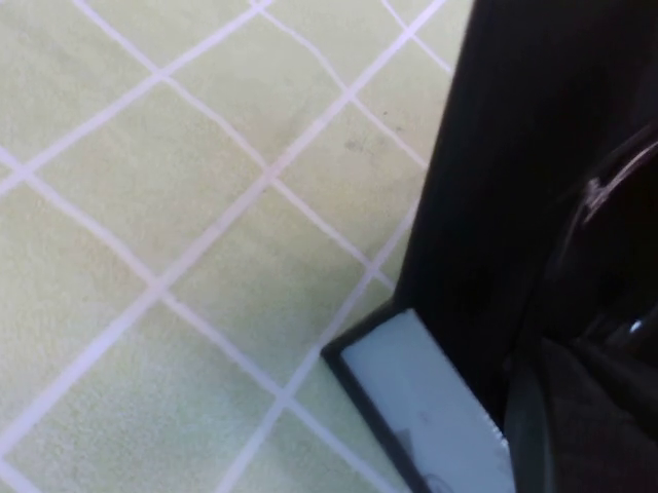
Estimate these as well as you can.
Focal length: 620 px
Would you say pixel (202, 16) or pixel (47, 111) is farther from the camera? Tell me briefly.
Pixel (202, 16) sits farther back.
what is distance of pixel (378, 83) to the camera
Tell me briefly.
It's roughly 8.2 inches from the lens.
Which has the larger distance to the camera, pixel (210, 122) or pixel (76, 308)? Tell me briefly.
Looks like pixel (210, 122).
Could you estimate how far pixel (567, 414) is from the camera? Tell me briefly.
Close to 3.5 inches.
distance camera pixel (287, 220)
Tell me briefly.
The camera is 6.6 inches from pixel (287, 220).
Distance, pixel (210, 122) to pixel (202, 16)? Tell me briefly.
1.5 inches or so.
